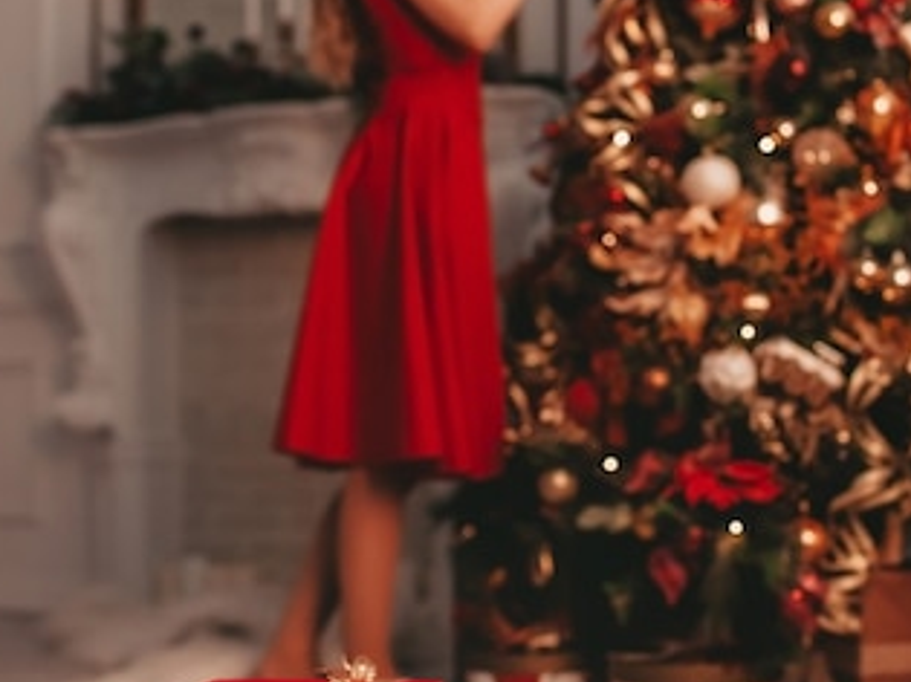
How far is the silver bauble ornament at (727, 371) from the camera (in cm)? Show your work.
Endpoints: (697, 376), (758, 376)
True size ≈ 9.8 cm
Apparent size = 758 − 697 = 61 px
Focal length ≈ 1790 px
Distance = focal length × true size ÷ apparent size = 1790 × 9.8 ÷ 61 = 287.6 cm
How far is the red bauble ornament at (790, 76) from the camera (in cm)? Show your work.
Endpoints: (801, 51), (774, 106)
True size ≈ 10.6 cm
Apparent size = √((801 − 774)² + (106 − 51)²) = 61 px
Distance = focal length × true size ÷ apparent size = 1790 × 10.6 ÷ 61 = 311.0 cm
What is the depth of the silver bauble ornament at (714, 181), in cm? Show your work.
Endpoints: (680, 181), (741, 181)
True size ≈ 10.3 cm
Apparent size = 741 − 680 = 61 px
Distance = focal length × true size ÷ apparent size = 1790 × 10.3 ÷ 61 = 302.2 cm
